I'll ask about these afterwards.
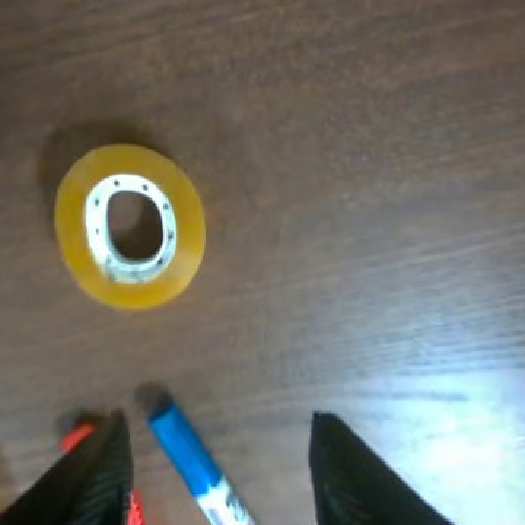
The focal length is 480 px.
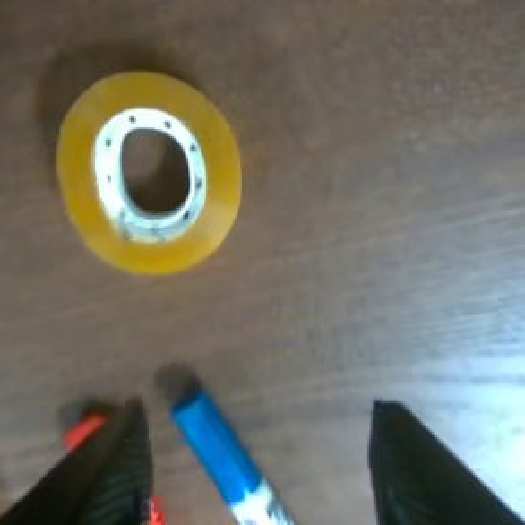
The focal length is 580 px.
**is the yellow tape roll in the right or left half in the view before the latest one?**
Left

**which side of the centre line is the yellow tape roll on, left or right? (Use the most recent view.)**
Left

